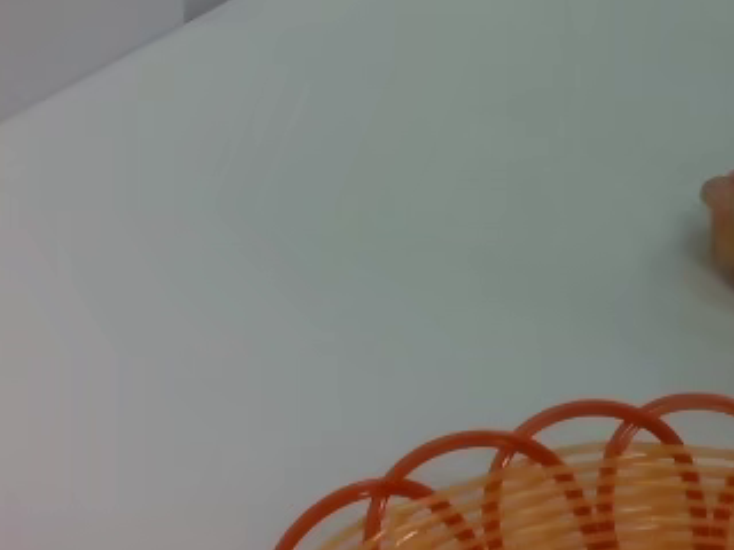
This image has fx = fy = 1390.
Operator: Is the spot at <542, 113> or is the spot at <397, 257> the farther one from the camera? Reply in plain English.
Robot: Between the spot at <542, 113> and the spot at <397, 257>, the one lying at greater depth is the spot at <542, 113>.
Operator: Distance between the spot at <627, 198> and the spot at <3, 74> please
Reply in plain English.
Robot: The 3D distance between the spot at <627, 198> and the spot at <3, 74> comes to 21.4cm.
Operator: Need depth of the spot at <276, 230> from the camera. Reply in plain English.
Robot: From where the picture was taken, the spot at <276, 230> is about 44.2cm away.
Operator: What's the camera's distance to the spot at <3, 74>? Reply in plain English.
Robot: Along the camera's viewing axis, the spot at <3, 74> is 47.6cm out.
